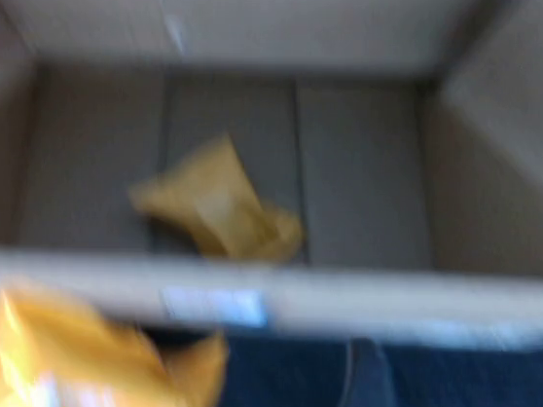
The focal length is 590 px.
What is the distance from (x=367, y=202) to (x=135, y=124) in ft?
0.542

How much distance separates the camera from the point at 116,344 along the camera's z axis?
274 mm

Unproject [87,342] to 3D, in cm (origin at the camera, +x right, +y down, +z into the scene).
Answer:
(-8.1, 6.1, 25.8)

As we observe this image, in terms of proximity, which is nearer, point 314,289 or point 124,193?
point 314,289

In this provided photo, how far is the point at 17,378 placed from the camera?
23.1cm

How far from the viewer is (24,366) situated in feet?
0.756

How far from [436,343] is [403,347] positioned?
0.022m

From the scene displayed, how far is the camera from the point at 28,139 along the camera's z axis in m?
0.392

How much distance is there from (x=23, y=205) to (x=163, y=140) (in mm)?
98

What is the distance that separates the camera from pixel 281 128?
1.343 ft

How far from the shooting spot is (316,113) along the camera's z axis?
41.4 centimetres

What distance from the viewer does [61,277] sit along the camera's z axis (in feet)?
0.650

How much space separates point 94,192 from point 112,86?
0.075m

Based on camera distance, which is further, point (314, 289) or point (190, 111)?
point (190, 111)

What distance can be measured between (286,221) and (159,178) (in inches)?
3.53

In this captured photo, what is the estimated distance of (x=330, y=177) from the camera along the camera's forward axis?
15.84 inches

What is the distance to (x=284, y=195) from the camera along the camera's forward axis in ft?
1.303

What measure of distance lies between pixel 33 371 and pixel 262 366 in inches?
6.54

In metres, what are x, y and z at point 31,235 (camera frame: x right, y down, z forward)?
(-0.152, 0.020, 0.376)

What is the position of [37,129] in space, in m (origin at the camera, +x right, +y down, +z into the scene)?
(-0.155, -0.049, 0.396)
